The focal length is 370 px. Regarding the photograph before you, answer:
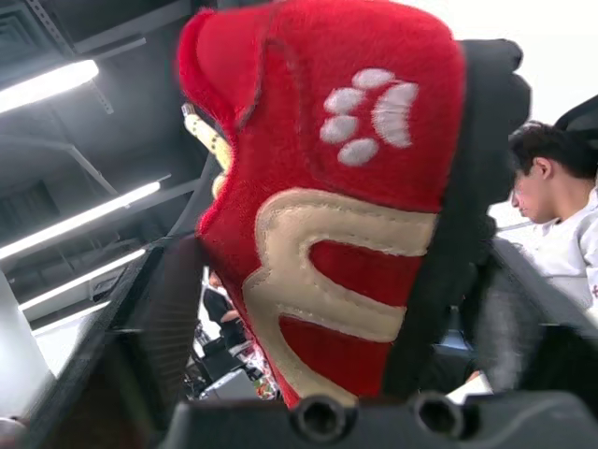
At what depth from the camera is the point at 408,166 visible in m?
0.075

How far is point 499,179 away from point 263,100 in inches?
2.10

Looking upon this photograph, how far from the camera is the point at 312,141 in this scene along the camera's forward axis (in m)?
0.079

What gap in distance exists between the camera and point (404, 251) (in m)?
0.078

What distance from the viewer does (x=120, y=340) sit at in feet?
0.209

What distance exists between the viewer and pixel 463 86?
0.245 ft

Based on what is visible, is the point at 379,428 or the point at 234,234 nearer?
the point at 379,428

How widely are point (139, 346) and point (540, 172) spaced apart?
44.86 inches

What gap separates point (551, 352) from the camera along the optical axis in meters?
0.063

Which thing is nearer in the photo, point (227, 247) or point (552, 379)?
point (552, 379)

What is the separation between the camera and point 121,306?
6.8 cm

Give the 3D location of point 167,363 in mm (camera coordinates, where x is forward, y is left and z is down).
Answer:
(72, 26, 28)

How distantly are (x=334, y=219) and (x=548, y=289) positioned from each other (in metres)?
0.044

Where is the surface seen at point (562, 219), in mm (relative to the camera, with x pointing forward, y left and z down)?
(958, -700, -6)

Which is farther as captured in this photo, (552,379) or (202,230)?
(202,230)

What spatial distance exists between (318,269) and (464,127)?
0.045 meters

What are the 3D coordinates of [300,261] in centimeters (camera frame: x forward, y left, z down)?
(8.7, 0.0, 0.9)

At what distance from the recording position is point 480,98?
0.076 metres

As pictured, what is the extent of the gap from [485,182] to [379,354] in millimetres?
48

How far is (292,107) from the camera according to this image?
7.9 centimetres

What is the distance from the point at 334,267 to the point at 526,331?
0.040 metres
